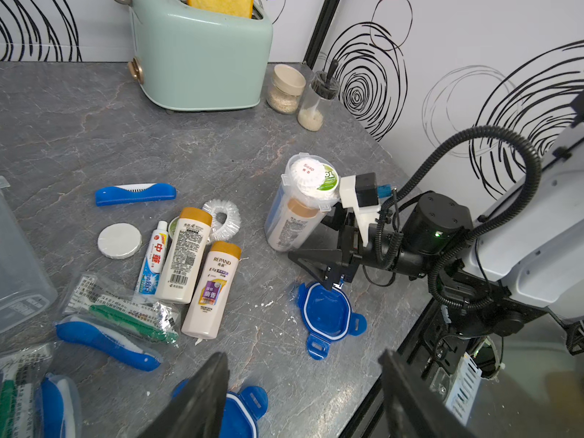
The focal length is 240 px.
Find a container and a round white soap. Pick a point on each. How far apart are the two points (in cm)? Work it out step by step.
Container: pixel (287, 84), depth ≈ 54.7 cm
Round white soap: pixel (119, 238), depth ≈ 31.2 cm
Difference in the image plane ≈ 36.6 cm
Depth difference = 54.7 − 31.2 = 23.5 cm
Total distance = √(difference in the image plane² + depth difference²) = √(36.6² + 23.5²) = 43.5 cm
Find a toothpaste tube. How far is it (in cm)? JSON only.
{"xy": [148, 279], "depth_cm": 30.3}
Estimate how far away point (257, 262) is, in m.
0.379
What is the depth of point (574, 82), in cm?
46.3
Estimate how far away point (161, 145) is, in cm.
42.2
